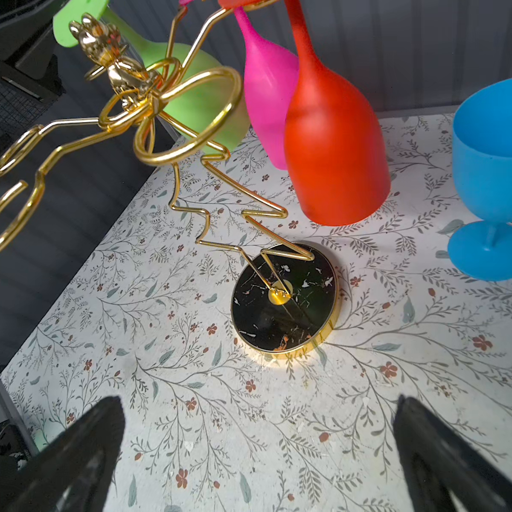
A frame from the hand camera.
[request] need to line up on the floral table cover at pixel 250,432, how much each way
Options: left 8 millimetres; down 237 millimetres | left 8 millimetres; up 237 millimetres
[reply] left 8 millimetres; down 237 millimetres
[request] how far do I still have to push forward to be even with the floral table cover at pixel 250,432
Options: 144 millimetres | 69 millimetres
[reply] 144 millimetres
